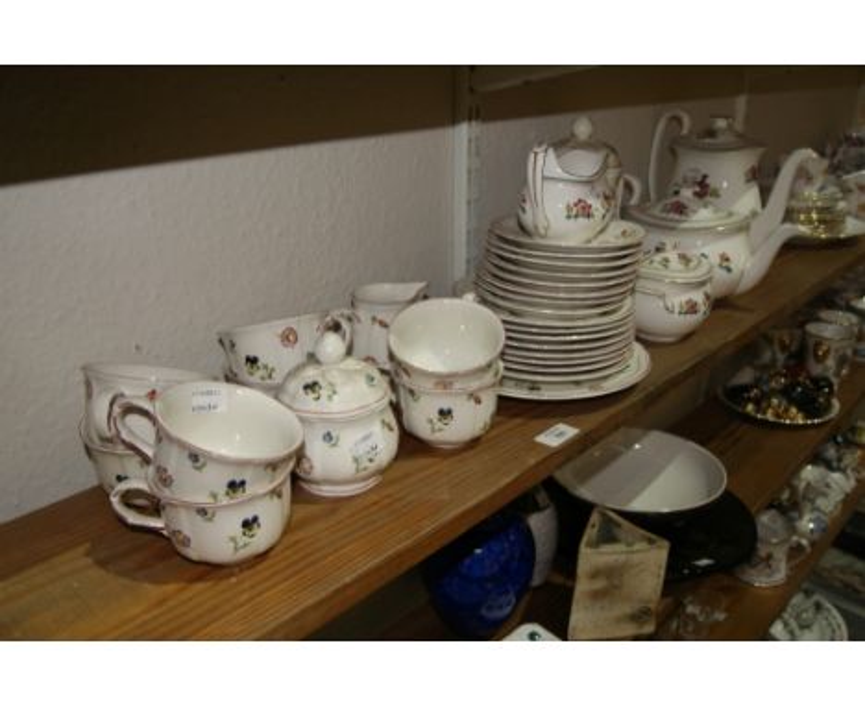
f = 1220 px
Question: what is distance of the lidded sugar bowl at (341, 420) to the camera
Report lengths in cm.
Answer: 98.1

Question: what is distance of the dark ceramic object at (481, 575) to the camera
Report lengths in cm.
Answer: 124.9

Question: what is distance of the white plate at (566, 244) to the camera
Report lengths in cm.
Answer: 111.9

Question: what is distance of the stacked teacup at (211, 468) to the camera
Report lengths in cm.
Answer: 90.5

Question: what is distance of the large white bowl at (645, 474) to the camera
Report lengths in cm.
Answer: 162.4

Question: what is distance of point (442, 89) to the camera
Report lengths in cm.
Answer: 124.4

